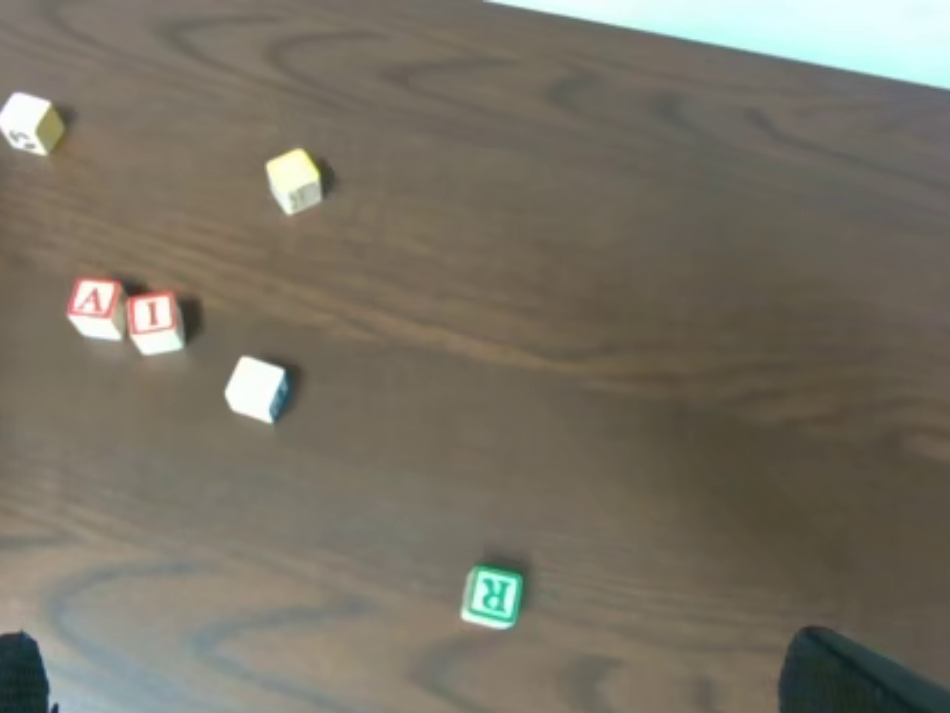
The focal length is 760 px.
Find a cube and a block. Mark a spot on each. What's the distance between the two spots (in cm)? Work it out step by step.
Cube: at (293, 173), depth ~ 55.1 cm
Block: at (29, 119), depth ~ 56.1 cm
Offset across the image ~ 20.6 cm
Depth offset = 56.1 - 55.1 = 1.0 cm
Total distance = sqrt(offset across the image**2 + depth offset**2) = sqrt(20.6**2 + 1.0**2) = 20.6 cm
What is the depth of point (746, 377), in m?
0.54
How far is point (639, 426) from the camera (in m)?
0.52
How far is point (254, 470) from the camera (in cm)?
50.3
